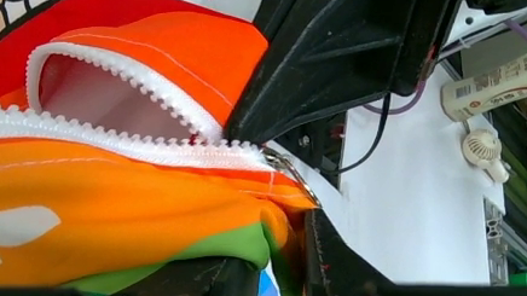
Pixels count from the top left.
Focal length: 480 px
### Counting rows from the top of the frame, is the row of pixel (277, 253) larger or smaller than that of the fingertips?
larger

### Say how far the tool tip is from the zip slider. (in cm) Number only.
1.9

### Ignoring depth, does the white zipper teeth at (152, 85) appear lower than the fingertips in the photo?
no

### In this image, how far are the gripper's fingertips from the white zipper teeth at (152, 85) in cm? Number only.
5.5

